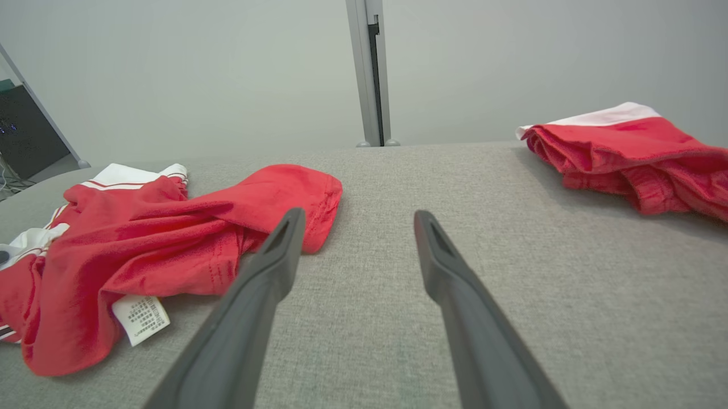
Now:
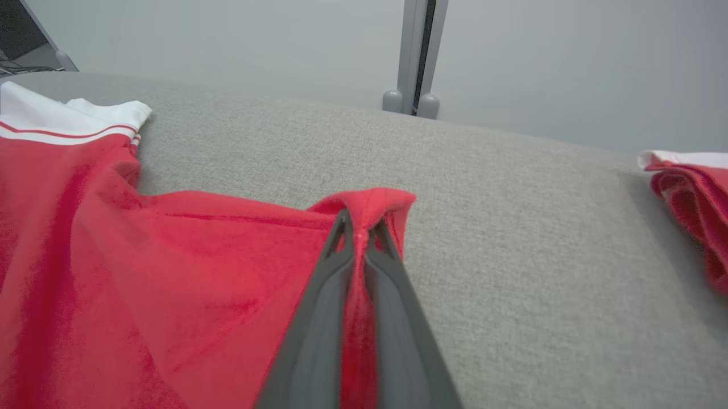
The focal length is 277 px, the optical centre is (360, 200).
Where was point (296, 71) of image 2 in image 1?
[285, 143]
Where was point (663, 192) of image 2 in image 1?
[534, 148]
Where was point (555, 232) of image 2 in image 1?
[463, 181]
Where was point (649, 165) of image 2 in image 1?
[522, 135]
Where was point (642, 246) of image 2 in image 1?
[521, 178]
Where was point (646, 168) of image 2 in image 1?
[521, 138]
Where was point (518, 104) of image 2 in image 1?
[460, 134]
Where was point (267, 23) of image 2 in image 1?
[259, 112]
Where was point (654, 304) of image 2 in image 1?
[527, 201]
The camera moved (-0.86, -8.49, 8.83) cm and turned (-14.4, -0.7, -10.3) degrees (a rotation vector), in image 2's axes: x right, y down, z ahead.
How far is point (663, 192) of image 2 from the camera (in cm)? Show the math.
Match in image 1: (534, 148)
Lens distortion: too large to triangulate
Depth ≈ 18.1 cm
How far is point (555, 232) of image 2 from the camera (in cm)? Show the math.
Match in image 1: (463, 181)
Lens distortion: small
With the camera's turn undone = (463, 181) rotated by (14.4, 0.7, 10.3) degrees = (480, 129)
Disparity in y = 129 - 232 = -103 px
Pixels from centre = 129 - 200 = -71 px
Depth = (focal length · move down - pixels from centre · move ahead) / disparity = (277 · (-8.49) - (-71) · 8.83) / (-103) = (-2351.73 - (-626.93)) / (-103) = -1724.8 / (-103) = 16.7 cm
